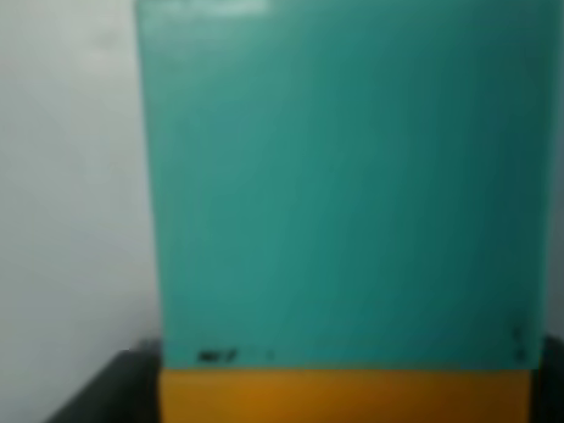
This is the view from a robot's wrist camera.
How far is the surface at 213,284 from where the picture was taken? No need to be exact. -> 9 cm
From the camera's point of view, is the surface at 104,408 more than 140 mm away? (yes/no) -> no
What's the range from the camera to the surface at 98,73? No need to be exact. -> 12 cm
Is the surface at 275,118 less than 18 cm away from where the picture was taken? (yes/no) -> yes
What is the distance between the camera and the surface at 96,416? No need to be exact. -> 10 cm
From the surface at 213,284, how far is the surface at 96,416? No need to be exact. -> 2 cm
